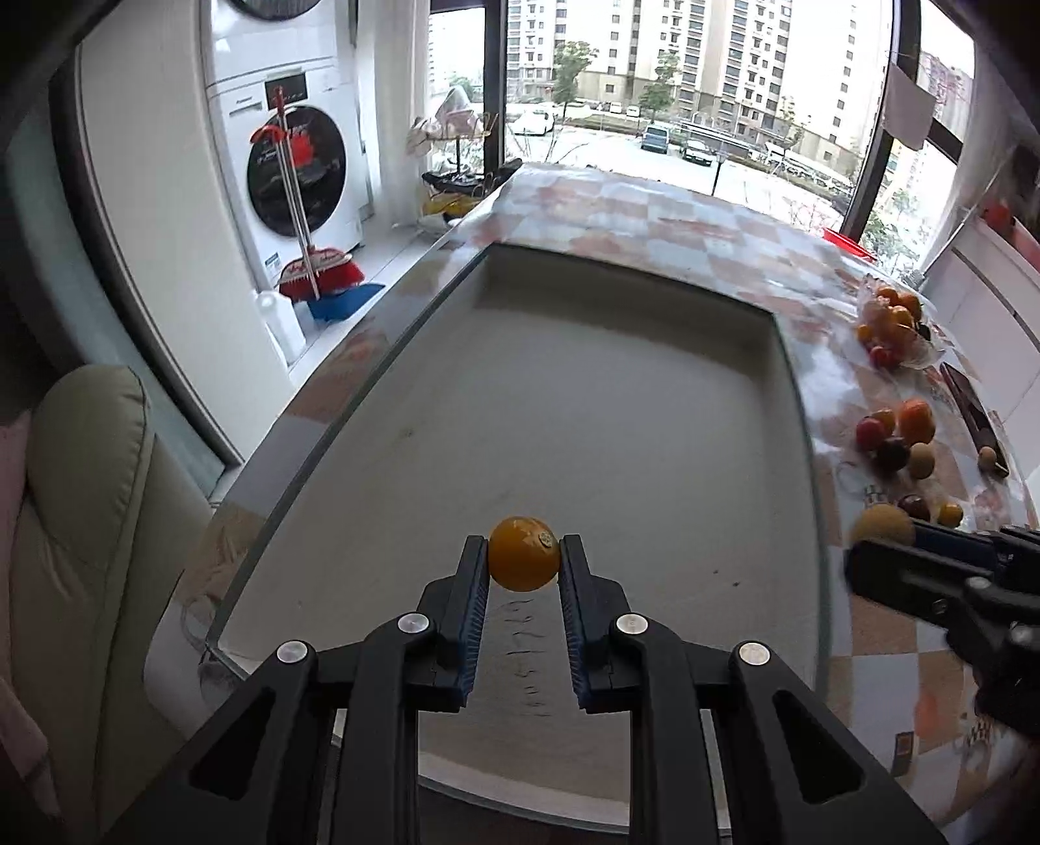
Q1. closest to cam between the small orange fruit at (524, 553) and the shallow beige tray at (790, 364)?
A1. small orange fruit

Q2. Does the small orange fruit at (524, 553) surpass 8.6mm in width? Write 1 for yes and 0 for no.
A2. 1

